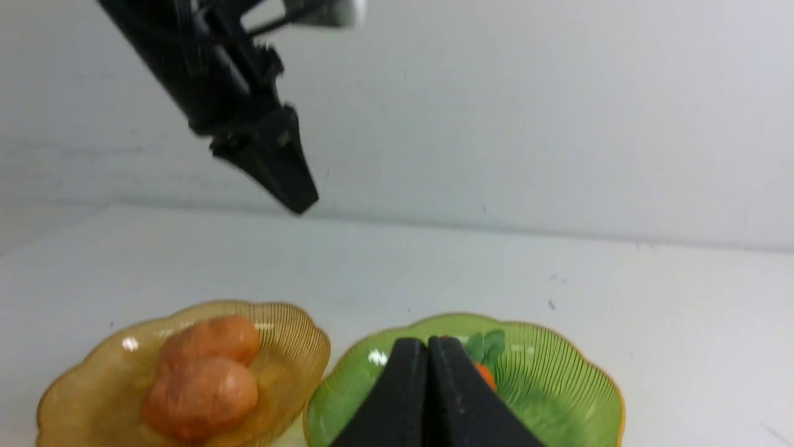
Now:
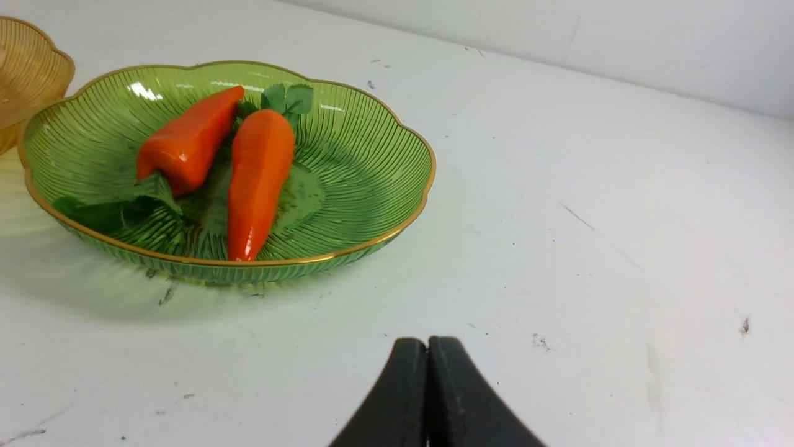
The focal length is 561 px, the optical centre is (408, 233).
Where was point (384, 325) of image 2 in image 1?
out of view
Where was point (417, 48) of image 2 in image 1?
[590, 256]
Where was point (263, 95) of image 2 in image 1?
[465, 344]
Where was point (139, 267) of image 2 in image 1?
out of view
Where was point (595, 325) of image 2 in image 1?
out of view
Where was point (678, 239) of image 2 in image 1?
out of view
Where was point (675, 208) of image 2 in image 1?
out of view
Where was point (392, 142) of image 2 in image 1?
[580, 377]
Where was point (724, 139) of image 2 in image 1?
out of view
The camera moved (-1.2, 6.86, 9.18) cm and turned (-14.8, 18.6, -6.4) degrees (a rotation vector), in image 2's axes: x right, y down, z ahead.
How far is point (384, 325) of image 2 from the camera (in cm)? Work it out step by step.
Match in image 1: out of view, so can't triangulate
Depth ≈ 31.5 cm
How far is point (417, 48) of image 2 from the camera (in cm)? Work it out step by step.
Match in image 1: (590, 256)
Lens distortion: small
Corrected for the turn = (590, 256) rotated by (14.8, -18.6, 6.4) degrees = (407, 120)
Shift in y = 120 - 48 = 72 px
Pixels from centre = 120 - 233 = -113 px
Depth = (focal length · move down - pixels from centre · move ahead) / shift = (561 · 6.86 - (-113) · 9.18) / 72 = (3848.46 - (-1037.34)) / 72 = 4885.8 / 72 = 67.9 cm
